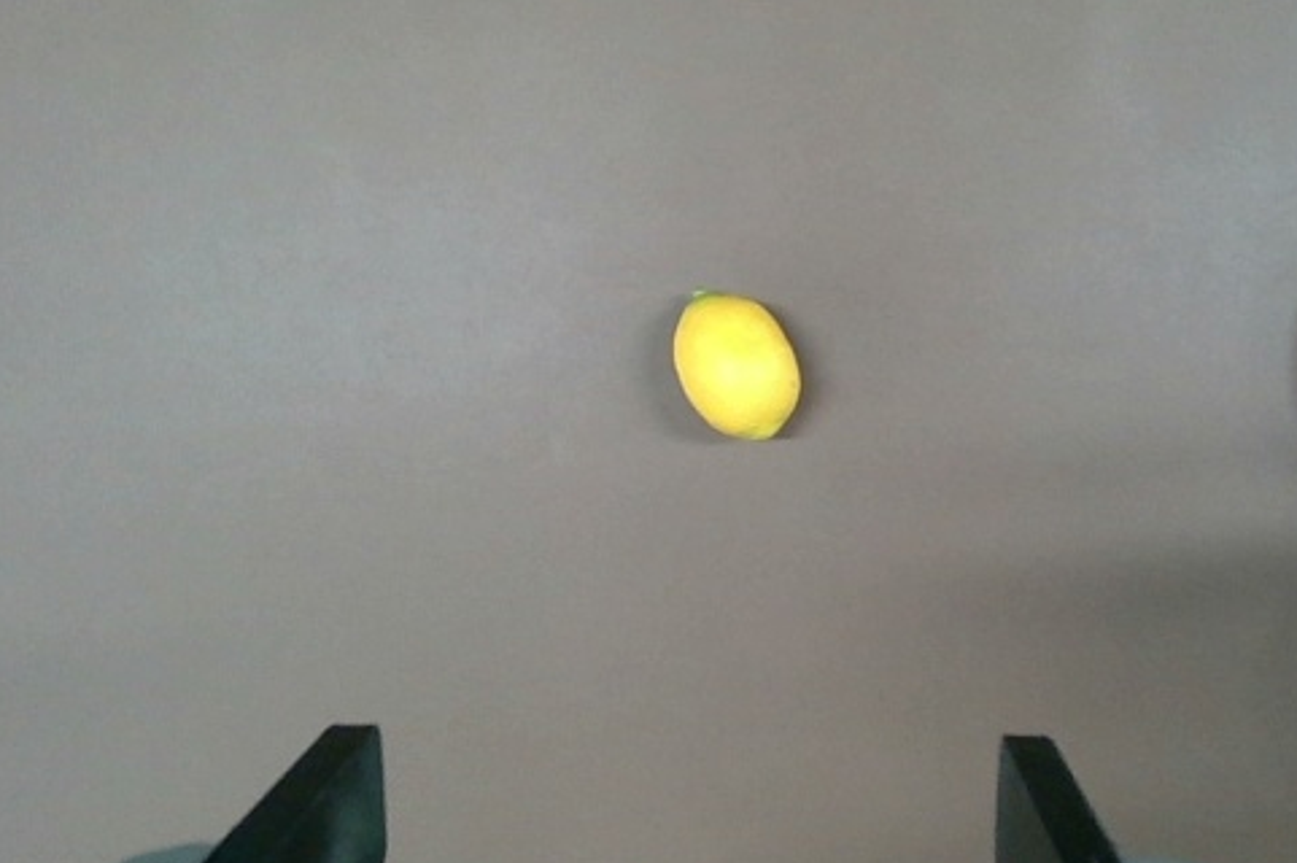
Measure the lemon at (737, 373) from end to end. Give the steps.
True size ≈ 7.6 cm
Edges: (737, 298), (737, 435)
Size in pixels = 435 − 298 = 137 px
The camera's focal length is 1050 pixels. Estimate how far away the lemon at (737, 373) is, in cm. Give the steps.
Depth = focal length × true size ÷ size in pixels = 1050 × 7.6 ÷ 137 = 58.2 cm
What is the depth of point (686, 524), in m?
0.62
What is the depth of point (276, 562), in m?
0.62
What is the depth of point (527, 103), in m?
0.62
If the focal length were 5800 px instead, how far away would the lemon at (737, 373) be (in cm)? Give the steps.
Depth = focal length × true size ÷ size in pixels = 5800 × 7.6 ÷ 137 = 321.8 cm
